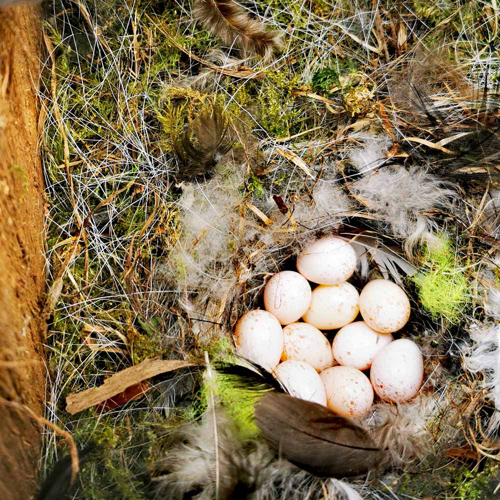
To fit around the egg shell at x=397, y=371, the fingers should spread 1.3cm.
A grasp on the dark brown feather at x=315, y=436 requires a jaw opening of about 1.4cm.
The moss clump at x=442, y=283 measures 1.3cm across.
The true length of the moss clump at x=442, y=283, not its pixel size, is 2.2cm.
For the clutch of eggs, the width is 4.7cm.
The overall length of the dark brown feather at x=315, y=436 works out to 3.0cm.
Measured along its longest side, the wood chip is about 3.2cm.
